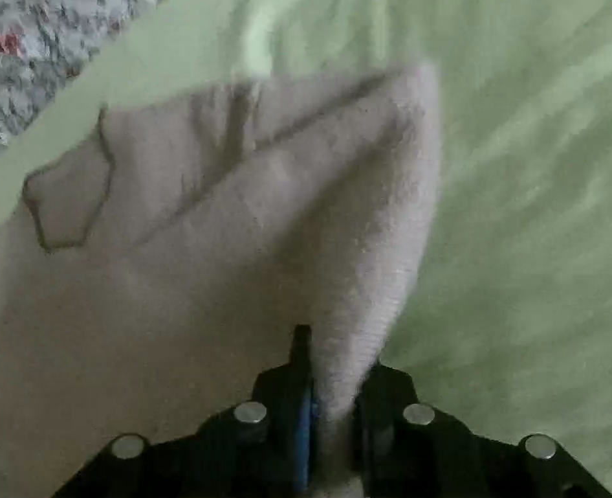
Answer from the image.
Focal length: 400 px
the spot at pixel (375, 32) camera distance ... 17 cm
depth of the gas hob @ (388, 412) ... No gas hob in view
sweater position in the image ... (205, 261)
